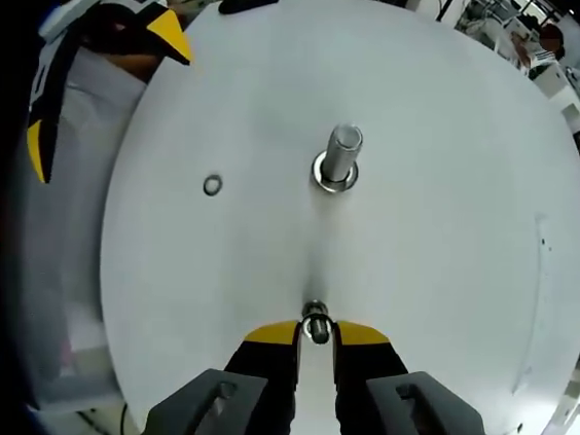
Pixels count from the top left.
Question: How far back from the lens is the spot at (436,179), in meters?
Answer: From the viewpoint of this photo, the spot at (436,179) is 0.171 meters away.

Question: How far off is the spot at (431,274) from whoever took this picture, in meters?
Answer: The spot at (431,274) is at a depth of 0.155 meters.

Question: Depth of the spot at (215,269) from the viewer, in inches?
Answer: The distance from the camera to the spot at (215,269) is 6.5 inches.

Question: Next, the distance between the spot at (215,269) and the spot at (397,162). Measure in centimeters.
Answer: The segment joining the spot at (215,269) and the spot at (397,162) has a length of 18.2 centimeters.

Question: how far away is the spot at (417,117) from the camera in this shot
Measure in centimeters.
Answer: The range from the camera to the spot at (417,117) is 18.5 centimeters.

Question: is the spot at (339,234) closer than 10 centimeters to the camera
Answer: No

